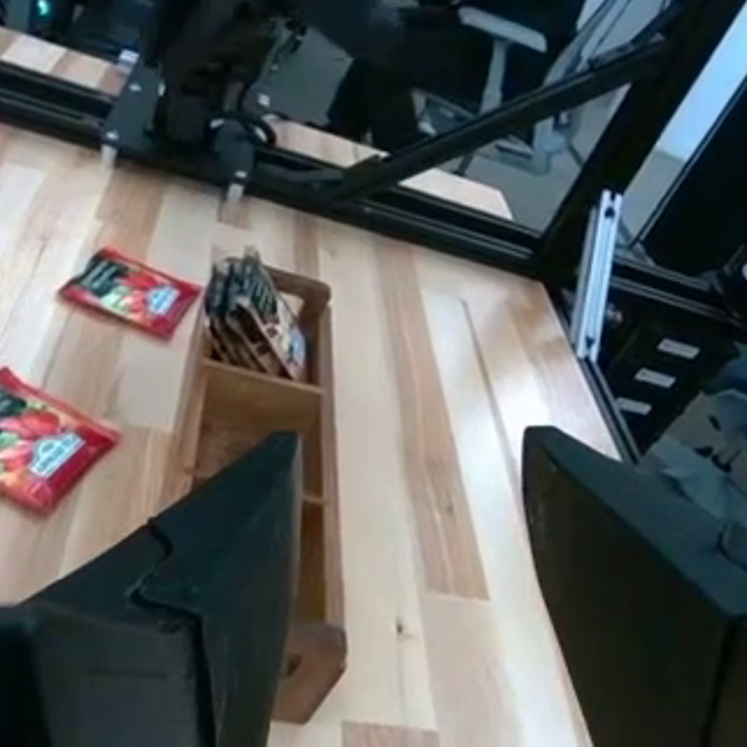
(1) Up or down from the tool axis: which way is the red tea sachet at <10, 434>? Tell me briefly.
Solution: It's down.
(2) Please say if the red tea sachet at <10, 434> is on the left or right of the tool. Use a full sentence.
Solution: With respect to the fingers, the red tea sachet at <10, 434> is located on the left.
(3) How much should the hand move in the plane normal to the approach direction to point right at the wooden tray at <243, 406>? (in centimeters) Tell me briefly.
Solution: It's 6.8 centimeters left and 12.0 centimeters down.
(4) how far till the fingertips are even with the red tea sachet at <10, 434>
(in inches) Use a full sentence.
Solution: In the pointing direction, the distance still to close between the jaws and the red tea sachet at <10, 434> is 9.4 inches.
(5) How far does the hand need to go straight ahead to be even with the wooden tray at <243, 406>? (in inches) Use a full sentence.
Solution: Ignoring sideways offset, the wooden tray at <243, 406> is ahead of the fingertips along the gripper's axis by 10.8 inches.
